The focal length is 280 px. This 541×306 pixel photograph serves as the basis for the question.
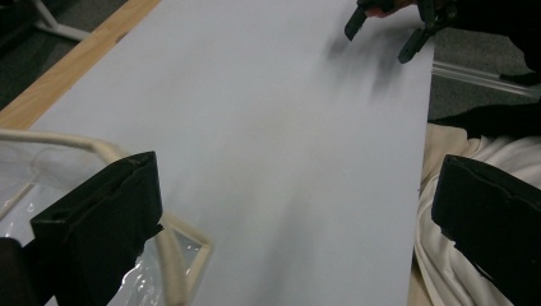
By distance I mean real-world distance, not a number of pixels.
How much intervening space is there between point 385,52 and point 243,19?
25.0cm

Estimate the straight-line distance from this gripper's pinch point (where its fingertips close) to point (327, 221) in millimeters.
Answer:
195

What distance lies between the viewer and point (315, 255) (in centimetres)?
27.1

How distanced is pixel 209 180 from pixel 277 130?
10.5 cm

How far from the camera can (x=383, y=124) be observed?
0.356 meters

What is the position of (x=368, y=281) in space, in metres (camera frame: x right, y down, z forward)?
(0.093, 0.121, 0.257)

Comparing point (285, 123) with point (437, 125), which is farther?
point (437, 125)

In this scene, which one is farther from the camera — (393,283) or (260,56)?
(260,56)

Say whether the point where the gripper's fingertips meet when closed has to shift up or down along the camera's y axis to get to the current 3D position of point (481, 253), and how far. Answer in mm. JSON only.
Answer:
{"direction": "down", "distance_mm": 21}

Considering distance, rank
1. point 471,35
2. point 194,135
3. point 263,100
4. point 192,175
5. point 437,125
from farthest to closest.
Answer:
point 471,35 → point 437,125 → point 263,100 → point 194,135 → point 192,175

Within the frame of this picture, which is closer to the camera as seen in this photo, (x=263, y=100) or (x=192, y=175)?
(x=192, y=175)

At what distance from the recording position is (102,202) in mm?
63

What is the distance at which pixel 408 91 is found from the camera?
1.268ft

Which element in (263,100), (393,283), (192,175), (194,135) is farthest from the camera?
(263,100)

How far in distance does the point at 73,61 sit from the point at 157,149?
292 mm

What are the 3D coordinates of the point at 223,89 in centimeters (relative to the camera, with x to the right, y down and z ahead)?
(-6.5, -9.0, 39.8)

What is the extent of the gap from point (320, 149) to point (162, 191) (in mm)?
192

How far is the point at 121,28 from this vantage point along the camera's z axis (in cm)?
52.5

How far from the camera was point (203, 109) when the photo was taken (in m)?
0.380

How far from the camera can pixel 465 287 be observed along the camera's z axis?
28.3 centimetres

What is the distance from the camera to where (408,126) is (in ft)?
1.156

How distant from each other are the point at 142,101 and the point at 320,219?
29.5cm

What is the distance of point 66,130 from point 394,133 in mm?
432

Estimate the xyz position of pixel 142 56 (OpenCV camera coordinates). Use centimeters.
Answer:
(-20.8, -15.7, 44.9)

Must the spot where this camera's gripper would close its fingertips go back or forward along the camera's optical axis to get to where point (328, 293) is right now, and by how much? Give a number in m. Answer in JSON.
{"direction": "forward", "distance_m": 0.140}

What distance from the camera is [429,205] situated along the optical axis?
13.44 inches

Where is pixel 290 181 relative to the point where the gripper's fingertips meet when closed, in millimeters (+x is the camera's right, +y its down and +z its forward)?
(13, 27, 203)
